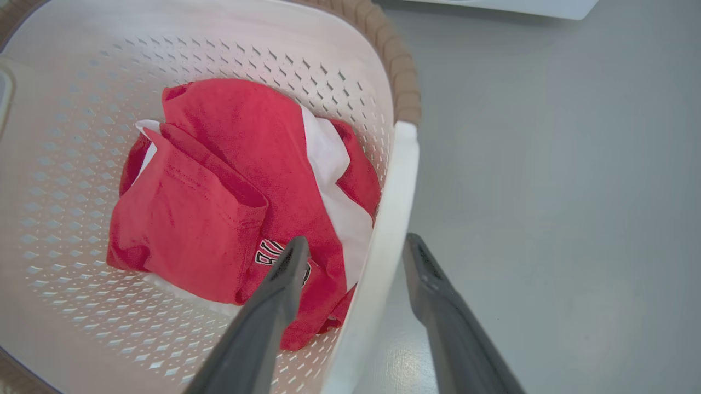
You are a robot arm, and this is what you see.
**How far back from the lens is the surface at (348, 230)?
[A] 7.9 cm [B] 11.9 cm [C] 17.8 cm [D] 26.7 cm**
C

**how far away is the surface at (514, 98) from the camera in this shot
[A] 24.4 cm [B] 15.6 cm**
A

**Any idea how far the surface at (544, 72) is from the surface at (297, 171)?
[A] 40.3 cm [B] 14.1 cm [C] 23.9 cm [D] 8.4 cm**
C

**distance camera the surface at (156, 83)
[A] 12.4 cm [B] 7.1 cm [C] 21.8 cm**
C

